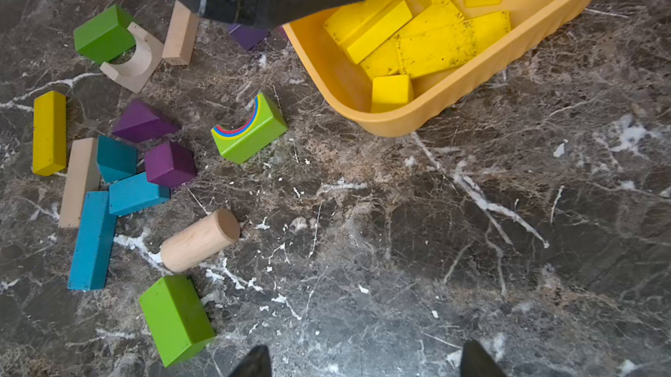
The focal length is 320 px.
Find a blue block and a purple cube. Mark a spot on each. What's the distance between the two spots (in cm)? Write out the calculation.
Blue block: at (96, 222), depth ≈ 31.3 cm
Purple cube: at (171, 171), depth ≈ 28.9 cm
Gap across the image ≈ 10.1 cm
Depth gap = 31.3 - 28.9 = 2.4 cm
Total distance = √(gap across the image² + depth gap²) = √(10.1² + 2.4²) = 10.4 cm
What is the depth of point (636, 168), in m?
0.225
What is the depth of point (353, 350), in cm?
24.5
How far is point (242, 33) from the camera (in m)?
0.311
